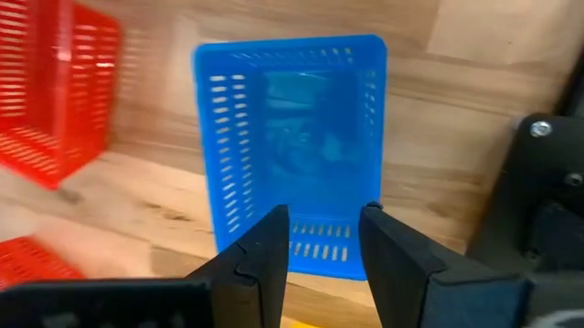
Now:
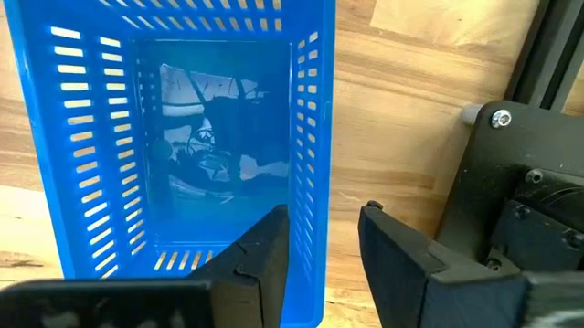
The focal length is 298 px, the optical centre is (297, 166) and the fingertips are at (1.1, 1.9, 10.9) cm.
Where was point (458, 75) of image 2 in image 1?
[509, 89]
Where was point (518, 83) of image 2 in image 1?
[569, 95]
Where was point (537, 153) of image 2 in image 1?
[579, 160]
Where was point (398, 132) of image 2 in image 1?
[451, 137]
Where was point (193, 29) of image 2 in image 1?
[290, 65]
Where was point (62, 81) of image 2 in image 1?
[214, 108]
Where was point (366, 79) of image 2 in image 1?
[423, 95]
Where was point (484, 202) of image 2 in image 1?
[523, 199]
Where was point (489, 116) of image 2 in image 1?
[528, 126]
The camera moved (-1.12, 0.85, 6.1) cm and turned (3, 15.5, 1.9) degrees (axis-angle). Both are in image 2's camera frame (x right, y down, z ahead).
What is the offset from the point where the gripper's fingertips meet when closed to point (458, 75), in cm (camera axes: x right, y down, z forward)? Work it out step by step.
Match in image 1: (509, 89)
Lens distortion: small
Corrected for the turn = (509, 89) rotated by (-3, -15.5, -1.9) degrees = (402, 110)
Parallax in x = 402 - 458 = -56 px
Pixels from centre = 402 - 297 = 105 px
Depth = (focal length · move right - pixels from centre · move ahead) / parallax = (298 · (-1.12) - 105 · 6.1) / (-56) = (-333.76 - 640.5) / (-56) = -974.26 / (-56) = 17.4 cm
Right of the camera = (x - centre x) · depth / focal length = (458 - 297) · 17.4 / 298 = 9.4 cm
Down from the camera = (y - centre y) · depth / focal length = (75 - 166) · 17.4 / 298 = -5.3 cm
From the fingertips = (right, down, depth) - fingertips = (9.4, -5.3, 17.4) - (1.1, 1.9, 10.9) = (8.3, -7.2, 6.5) cm
Between the fingers? no
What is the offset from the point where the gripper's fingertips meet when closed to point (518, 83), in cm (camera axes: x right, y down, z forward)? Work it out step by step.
Match in image 1: (569, 95)
Lens distortion: small
Corrected for the turn = (569, 95) rotated by (-3, -15.5, -1.9) degrees = (445, 116)
Parallax in x = 445 - 518 = -73 px
Pixels from centre = 445 - 297 = 148 px
Depth = (focal length · move right - pixels from centre · move ahead) / parallax = (298 · (-1.12) - 148 · 6.1) / (-73) = (-333.76 - 902.8) / (-73) = -1236.56 / (-73) = 16.9 cm
Right of the camera ≈ 12.7 cm
Down from the camera ≈ -4.8 cm
From the fingertips = (right, down, depth) - fingertips = (12.7, -4.8, 16.9) - (1.1, 1.9, 10.9) = (11.6, -6.7, 6.0) cm
Between the fingers? no
